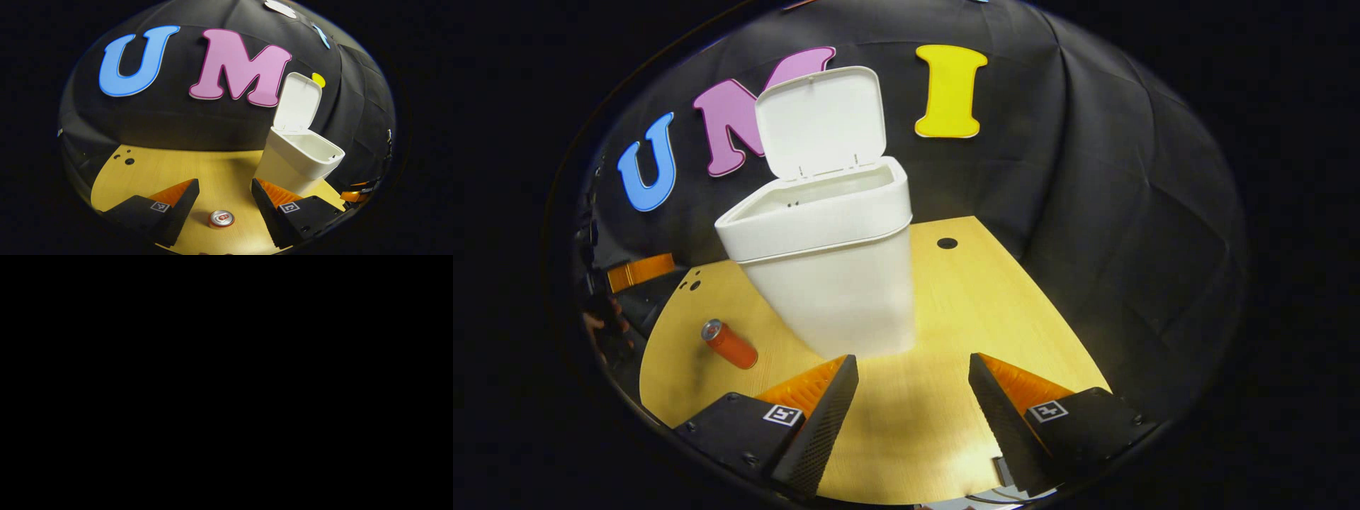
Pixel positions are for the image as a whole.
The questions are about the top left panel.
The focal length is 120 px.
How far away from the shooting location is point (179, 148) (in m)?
0.494

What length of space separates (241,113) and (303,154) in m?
0.306

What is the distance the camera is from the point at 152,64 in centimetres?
24.9

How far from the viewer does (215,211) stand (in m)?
0.193

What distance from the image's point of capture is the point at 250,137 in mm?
514

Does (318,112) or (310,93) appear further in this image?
(318,112)

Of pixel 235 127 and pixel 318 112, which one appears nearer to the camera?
pixel 235 127

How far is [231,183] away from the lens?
0.408 metres

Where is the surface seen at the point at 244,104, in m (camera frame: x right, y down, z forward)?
(0.069, -0.112, 0.416)

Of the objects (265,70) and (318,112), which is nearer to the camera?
(265,70)

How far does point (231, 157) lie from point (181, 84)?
1.454ft

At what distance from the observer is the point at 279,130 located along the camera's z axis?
31.8cm

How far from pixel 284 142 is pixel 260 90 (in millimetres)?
265

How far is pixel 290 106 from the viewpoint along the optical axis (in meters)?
0.293

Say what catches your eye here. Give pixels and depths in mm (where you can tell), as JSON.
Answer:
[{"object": "red pop can", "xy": [221, 218]}, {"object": "white garbage bin", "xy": [300, 161], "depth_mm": 174}]

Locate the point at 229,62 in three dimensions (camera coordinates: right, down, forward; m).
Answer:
(0.009, -0.259, 0.320)

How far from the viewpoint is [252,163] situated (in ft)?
1.778

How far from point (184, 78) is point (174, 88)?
53 millimetres
